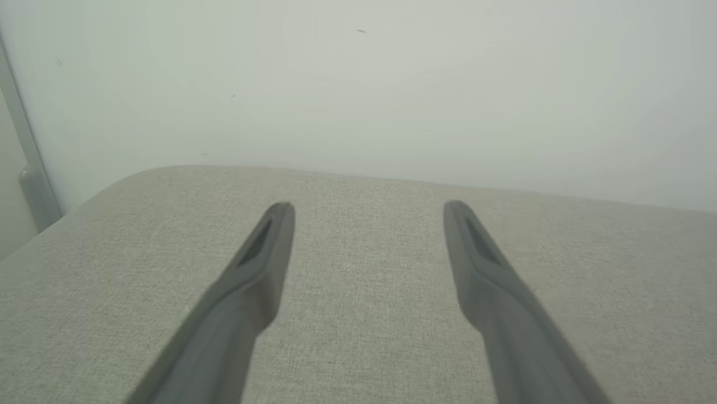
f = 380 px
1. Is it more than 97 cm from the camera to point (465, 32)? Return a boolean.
false
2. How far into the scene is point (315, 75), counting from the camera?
61.0 cm
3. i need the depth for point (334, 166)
68.6 cm
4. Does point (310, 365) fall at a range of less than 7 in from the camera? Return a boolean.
false
